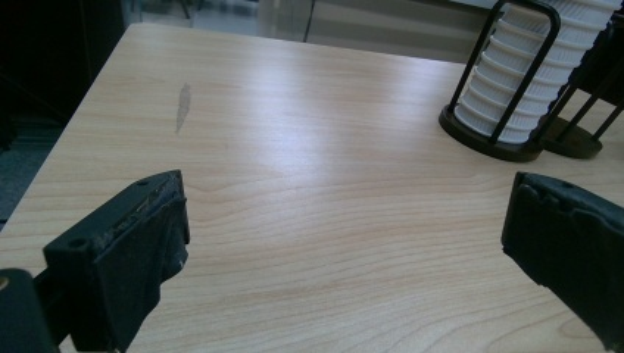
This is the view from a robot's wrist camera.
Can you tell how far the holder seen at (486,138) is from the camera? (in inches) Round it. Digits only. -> 12
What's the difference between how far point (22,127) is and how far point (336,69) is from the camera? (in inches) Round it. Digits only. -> 27
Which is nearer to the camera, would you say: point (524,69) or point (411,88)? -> point (524,69)
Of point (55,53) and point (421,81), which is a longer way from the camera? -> point (55,53)
